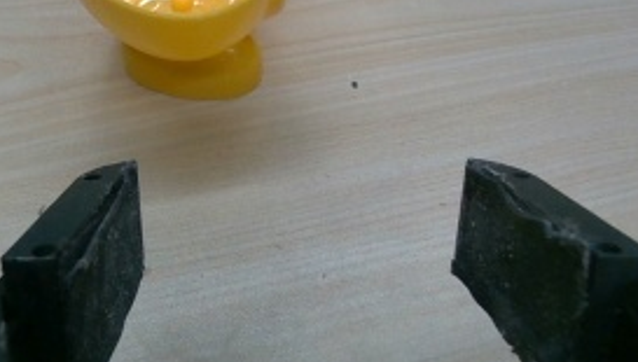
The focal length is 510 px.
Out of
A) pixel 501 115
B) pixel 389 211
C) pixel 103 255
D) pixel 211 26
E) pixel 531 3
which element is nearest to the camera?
pixel 103 255

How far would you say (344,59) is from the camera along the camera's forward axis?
0.648 ft

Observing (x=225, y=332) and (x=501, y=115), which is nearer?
(x=225, y=332)

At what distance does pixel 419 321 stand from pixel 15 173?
0.428 ft

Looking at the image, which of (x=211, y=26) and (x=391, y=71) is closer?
(x=211, y=26)

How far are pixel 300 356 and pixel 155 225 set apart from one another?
0.056m

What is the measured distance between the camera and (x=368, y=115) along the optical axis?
0.184 meters

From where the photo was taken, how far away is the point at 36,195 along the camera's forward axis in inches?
5.85

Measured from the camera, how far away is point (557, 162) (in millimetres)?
184

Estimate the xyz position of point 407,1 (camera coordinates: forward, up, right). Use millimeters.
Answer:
(222, 78, 38)

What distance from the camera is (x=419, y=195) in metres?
0.169

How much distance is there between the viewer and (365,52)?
0.660 feet

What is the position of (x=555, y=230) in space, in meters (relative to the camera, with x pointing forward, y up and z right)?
(0.078, -0.007, 0.034)

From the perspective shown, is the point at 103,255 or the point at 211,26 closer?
the point at 103,255

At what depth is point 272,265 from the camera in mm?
148

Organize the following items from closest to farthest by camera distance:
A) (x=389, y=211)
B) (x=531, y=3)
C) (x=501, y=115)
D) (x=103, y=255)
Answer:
1. (x=103, y=255)
2. (x=389, y=211)
3. (x=501, y=115)
4. (x=531, y=3)

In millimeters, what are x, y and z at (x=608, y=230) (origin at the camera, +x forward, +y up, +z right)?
(77, -7, 41)

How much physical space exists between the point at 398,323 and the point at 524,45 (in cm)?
13.4

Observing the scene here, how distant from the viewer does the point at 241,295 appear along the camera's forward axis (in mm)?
142

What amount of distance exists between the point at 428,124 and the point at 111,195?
0.128 m

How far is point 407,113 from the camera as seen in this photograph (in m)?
0.187

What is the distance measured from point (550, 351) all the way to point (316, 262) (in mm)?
79

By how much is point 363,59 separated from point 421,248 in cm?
8.0
